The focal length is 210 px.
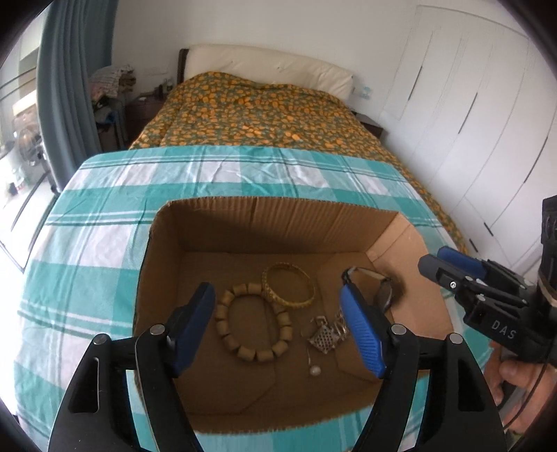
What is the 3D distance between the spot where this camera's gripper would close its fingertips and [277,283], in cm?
12.2

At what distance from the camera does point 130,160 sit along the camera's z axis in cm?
36.7

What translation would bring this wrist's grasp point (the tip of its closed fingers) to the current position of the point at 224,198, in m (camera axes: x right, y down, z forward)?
(-0.048, -0.065, 0.066)

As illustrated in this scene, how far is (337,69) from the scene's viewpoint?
5.434 feet

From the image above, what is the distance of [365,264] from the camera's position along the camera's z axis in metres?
0.30

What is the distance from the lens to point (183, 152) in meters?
0.42

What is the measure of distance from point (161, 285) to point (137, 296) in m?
0.04

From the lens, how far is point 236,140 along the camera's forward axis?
107.5 centimetres

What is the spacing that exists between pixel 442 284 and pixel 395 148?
256.1 centimetres

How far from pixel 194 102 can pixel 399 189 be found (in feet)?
5.07

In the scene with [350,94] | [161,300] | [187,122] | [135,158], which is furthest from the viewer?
[350,94]

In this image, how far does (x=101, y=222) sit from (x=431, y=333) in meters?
0.48

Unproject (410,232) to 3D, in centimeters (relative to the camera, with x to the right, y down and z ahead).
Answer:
(17.1, 0.2, 23.7)

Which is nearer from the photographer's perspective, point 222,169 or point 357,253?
point 357,253

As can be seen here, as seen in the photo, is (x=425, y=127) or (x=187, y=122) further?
(x=425, y=127)

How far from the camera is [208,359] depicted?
17.5 centimetres

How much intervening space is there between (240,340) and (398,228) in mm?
237

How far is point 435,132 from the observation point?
60.01 inches

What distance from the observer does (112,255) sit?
8.90 inches

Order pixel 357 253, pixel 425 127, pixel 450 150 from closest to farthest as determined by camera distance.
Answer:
pixel 357 253
pixel 450 150
pixel 425 127

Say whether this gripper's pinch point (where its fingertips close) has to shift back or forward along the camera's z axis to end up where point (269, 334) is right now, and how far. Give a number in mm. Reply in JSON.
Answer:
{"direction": "forward", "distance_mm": 75}

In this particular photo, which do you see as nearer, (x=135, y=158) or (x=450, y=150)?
(x=135, y=158)

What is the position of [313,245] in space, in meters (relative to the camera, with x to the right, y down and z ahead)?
(0.048, 0.020, 0.276)

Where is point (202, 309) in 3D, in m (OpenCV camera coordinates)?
(-0.035, 0.037, 0.092)

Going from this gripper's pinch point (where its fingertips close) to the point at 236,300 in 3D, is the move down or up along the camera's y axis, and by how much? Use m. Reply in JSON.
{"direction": "down", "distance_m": 0.041}

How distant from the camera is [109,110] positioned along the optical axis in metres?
1.19

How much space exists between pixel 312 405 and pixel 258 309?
0.404 feet
